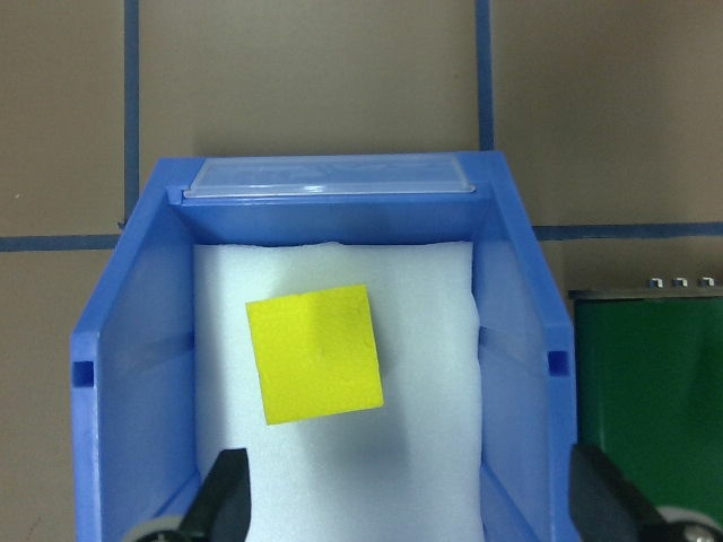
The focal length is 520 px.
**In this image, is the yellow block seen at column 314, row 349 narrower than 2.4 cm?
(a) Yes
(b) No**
(b)

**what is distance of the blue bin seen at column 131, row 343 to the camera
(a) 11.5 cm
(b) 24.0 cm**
(b)

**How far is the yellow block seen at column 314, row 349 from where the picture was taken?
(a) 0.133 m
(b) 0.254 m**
(b)

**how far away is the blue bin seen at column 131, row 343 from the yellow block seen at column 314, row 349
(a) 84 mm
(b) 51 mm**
(a)

